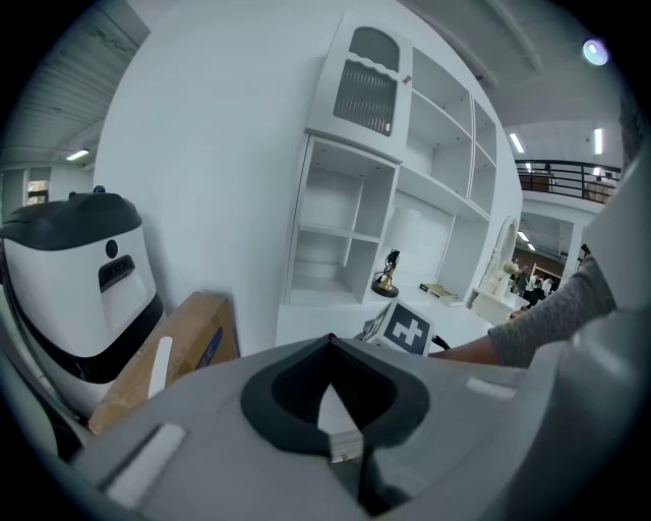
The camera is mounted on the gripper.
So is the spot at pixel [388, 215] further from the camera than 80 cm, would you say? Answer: No
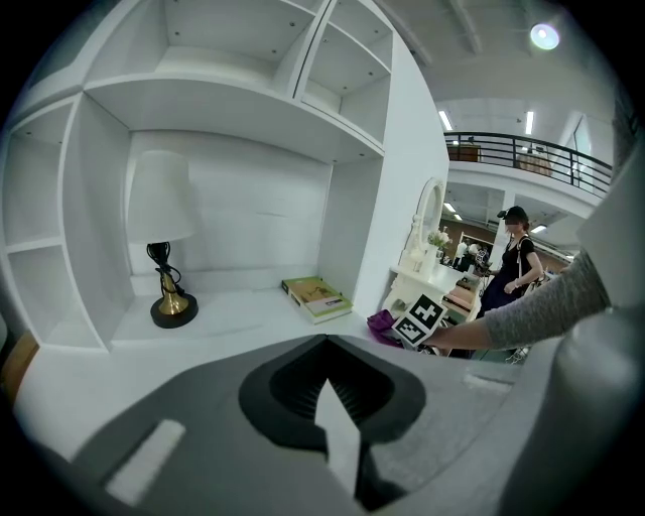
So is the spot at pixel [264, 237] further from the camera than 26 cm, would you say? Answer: Yes
